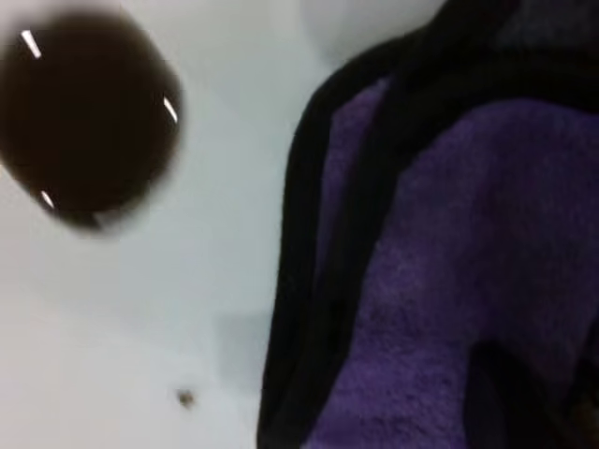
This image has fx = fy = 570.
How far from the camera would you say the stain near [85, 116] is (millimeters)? About 132 millimeters.
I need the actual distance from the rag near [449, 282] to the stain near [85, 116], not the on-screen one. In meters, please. About 0.092 meters.
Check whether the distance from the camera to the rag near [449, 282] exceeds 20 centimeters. No.
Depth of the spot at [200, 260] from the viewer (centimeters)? About 14.0 centimeters.
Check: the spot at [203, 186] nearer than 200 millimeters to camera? Yes.
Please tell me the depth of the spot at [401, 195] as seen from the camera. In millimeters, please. About 128 millimeters.
